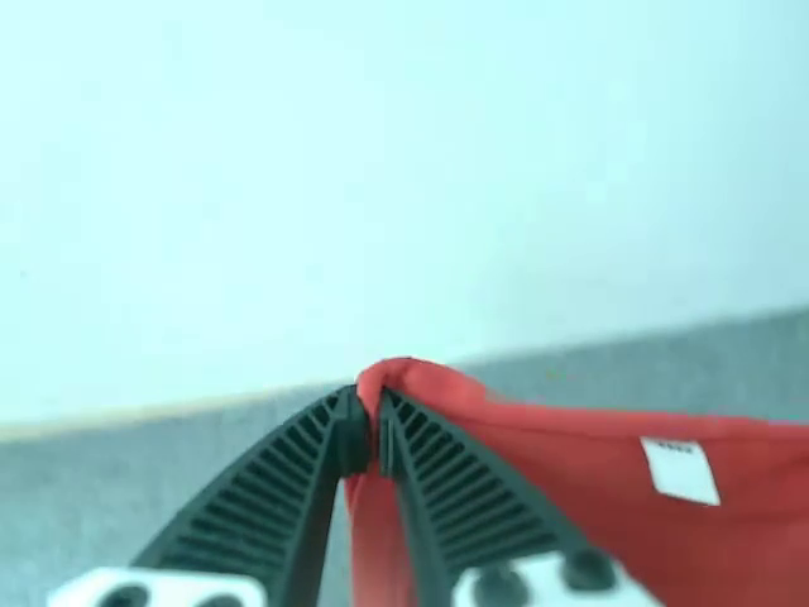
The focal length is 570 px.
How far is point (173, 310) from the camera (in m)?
0.533
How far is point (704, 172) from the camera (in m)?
0.471
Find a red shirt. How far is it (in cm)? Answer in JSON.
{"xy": [737, 553], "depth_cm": 15.1}
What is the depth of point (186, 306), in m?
0.530
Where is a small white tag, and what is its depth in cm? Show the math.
Location: (678, 464)
Edges: (653, 479), (709, 463)
Size in pixels = sqrt((709 - 653)**2 + (479 - 463)**2) = 58 px
Real size ~ 1.6 cm
Depth = focal length * real size / size in pixels = 570 * 1.6 / 58 = 15.7 cm
